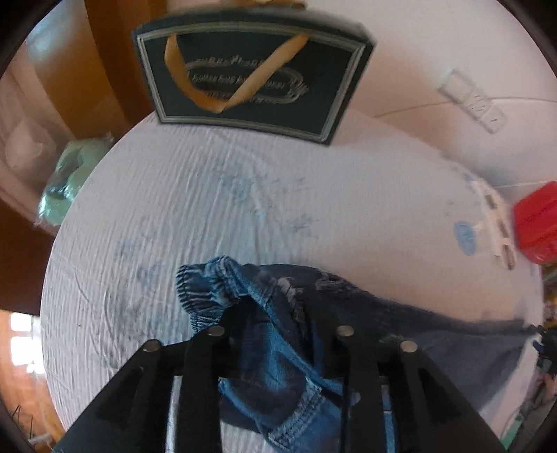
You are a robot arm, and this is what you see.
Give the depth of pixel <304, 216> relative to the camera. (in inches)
Pixel <304, 216> sits about 10.6 inches away.
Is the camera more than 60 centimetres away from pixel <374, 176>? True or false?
false
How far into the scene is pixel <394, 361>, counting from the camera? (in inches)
Depth: 2.4 inches.
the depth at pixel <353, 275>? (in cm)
The depth is 25.0 centimetres.
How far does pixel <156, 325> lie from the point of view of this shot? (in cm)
The depth is 20.1 centimetres.
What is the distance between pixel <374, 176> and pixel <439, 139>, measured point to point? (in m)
Around 0.432 metres.
